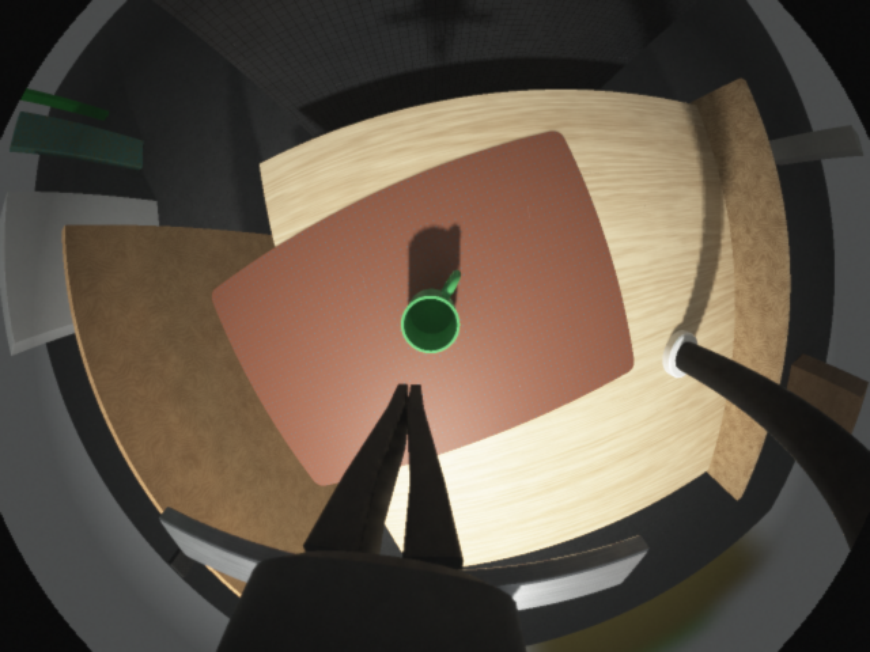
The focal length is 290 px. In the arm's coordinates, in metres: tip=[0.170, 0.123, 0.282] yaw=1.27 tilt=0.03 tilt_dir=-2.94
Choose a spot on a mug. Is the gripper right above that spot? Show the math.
Mug: pixel (432, 318)
Going straight down, the gripper lands at: (426, 310)
Offset right in the image ≈ 0.009 m
Offset up in the image ≈ -0.010 m
Image right, in the arm's axes = (cos(yaw), sin(yaw)) = (cos(1.27), sin(1.27)) = (0.296, 0.955)
Image up, in the arm's axes = (-sin(yaw), cos(yaw)) = (-0.955, 0.296)
Move = offset right · image right + offset up · image up = 0.009 · (0.296, 0.955) + (-0.010) · (-0.955, 0.296) = (0.012, 0.006) m
New position = tip + move = (0.170, 0.123) + (0.012, 0.006) = (0.182, 0.129) m
Length of the move = √(0.012² + 0.006²) = 0.013 m
Lined up (within 0.02 m)? 0.013 < 0.02, so yes
